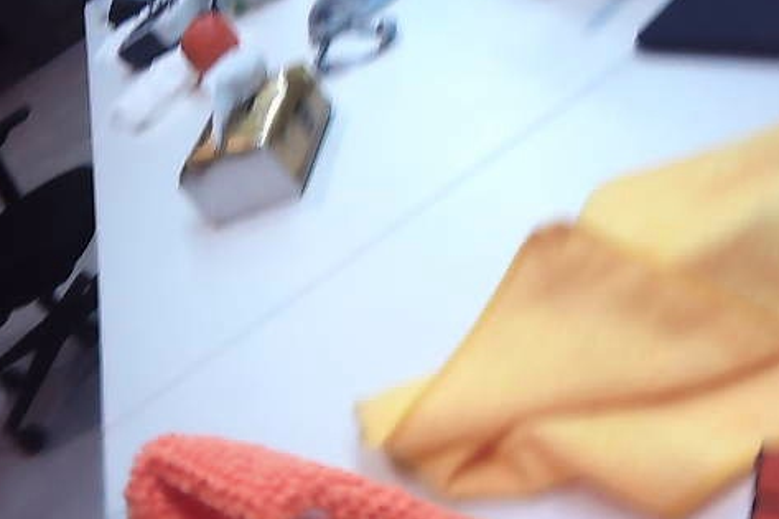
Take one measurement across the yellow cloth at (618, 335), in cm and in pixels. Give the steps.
Actual size ≈ 12.7 cm
Edge pixels: (546, 230), (722, 484)
Size in the image = sqrt((722 - 546)^2 + (484 - 230)^2) = 309 px
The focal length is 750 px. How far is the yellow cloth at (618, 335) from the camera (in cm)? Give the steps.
Distance from the camera = focal length * actual size / size in the image = 750 * 12.7 / 309 = 30.8 cm
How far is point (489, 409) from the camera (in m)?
0.32
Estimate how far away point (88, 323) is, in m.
2.36
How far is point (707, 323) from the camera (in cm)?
31.4
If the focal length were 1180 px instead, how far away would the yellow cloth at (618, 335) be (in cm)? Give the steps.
Distance from the camera = focal length * actual size / size in the image = 1180 * 12.7 / 309 = 48.5 cm
